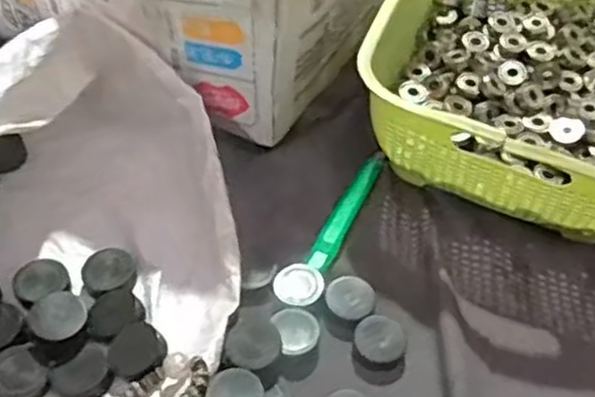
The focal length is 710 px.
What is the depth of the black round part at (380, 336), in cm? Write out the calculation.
Endpoints: (353, 340), (407, 340)
Real size ≈ 3.5 cm
Size in the image = 407 - 353 = 54 px
Depth = focal length * real size / size in the image = 710 * 3.5 / 54 = 46.0 cm
